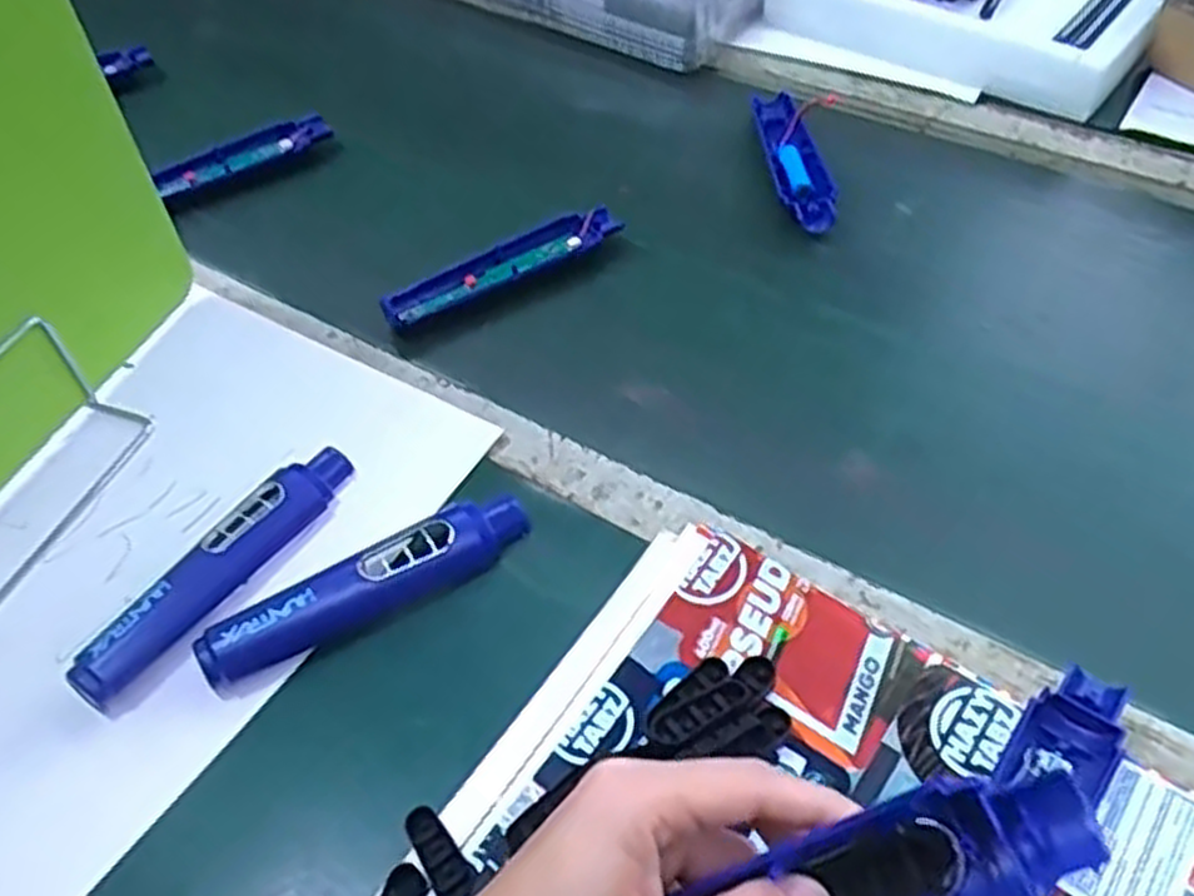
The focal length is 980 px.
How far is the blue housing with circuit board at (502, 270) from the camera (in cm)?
66.6
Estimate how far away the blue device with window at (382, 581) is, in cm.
49.3
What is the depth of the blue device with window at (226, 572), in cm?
50.4
